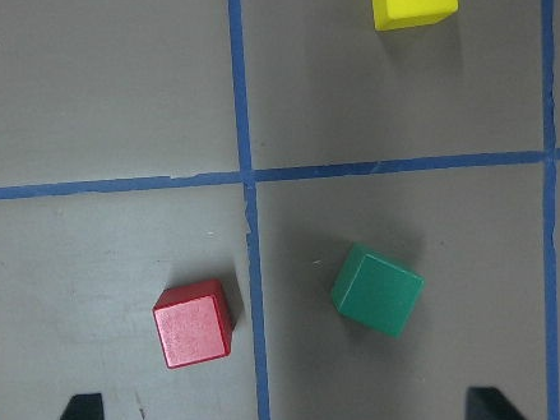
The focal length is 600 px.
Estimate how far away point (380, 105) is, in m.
0.478
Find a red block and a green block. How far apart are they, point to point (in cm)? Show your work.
Red block: pixel (193, 317), depth ~ 46.1 cm
Green block: pixel (376, 291), depth ~ 45.1 cm
Gap across the image ~ 14.1 cm
Depth gap = 46.1 - 45.1 = 1.0 cm
Straight-line distance = sqrt(gap across the image**2 + depth gap**2) = sqrt(14.1**2 + 1.0**2) = 14.1 cm
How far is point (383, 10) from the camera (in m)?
0.445
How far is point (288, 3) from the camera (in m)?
0.471
